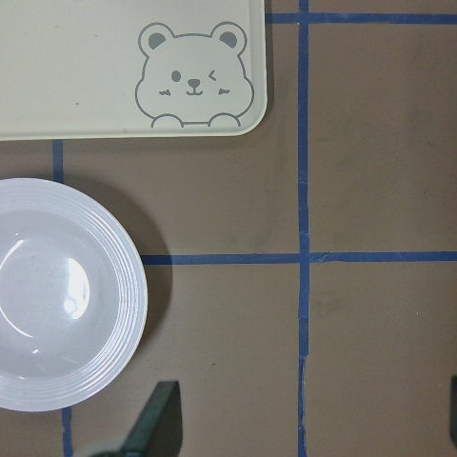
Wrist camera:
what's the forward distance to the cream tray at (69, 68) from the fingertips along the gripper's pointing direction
Looking down the gripper's axis, the fingertips are behind the cream tray at (69, 68) by 29.4 centimetres.
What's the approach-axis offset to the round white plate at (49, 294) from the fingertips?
The forward distance from the fingertips along the gripper's pointing direction to the round white plate at (49, 294) is 28.5 centimetres.
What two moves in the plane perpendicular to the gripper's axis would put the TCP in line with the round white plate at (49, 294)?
Aligning the claw with the round white plate at (49, 294) in the gripper's frame takes 24.6 centimetres left and 4.1 centimetres down.
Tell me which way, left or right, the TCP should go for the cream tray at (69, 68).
Measured against the claw, the cream tray at (69, 68) lies left.
